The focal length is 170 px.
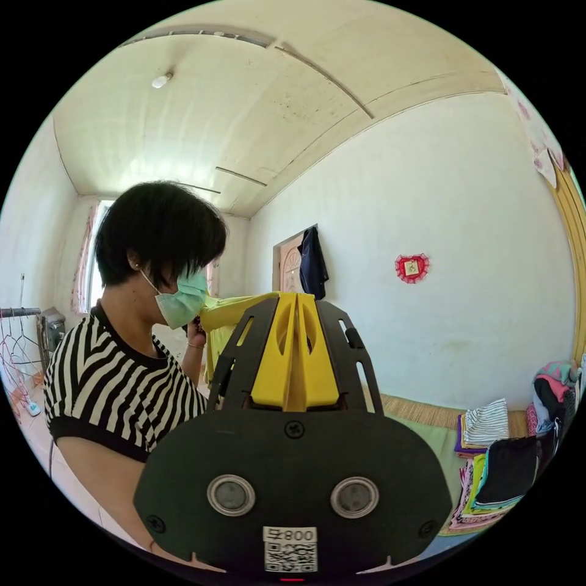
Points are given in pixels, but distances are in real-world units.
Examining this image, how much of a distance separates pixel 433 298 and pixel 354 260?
33.88 inches

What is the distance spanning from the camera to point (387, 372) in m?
1.385

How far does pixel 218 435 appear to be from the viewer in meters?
0.040

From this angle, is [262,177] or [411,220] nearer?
[411,220]

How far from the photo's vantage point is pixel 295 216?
244.9 cm

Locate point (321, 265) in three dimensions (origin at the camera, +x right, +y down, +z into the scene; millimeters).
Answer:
(308, -369, 1982)

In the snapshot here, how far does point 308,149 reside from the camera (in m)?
1.758

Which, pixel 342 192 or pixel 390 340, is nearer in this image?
pixel 390 340

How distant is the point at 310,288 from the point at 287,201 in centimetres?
165.1

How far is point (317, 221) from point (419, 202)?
127.3cm

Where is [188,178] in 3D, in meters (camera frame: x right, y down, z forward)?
(-1.794, -1.971, 2.116)

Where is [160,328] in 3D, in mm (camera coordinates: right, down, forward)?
(-2625, 616, 2687)

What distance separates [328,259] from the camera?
1960mm

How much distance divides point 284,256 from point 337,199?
1313 millimetres

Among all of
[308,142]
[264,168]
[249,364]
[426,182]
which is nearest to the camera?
[249,364]

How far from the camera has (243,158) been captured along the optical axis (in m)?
1.884

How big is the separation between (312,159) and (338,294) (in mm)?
1936

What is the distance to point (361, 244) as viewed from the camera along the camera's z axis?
1.616 meters

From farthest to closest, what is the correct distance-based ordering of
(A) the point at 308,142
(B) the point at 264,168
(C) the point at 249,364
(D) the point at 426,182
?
(B) the point at 264,168 > (A) the point at 308,142 > (D) the point at 426,182 > (C) the point at 249,364

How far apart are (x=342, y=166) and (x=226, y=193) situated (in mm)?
2169

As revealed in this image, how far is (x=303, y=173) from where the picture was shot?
7.465 feet

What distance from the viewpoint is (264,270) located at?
3179 millimetres

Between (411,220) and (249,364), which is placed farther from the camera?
(411,220)
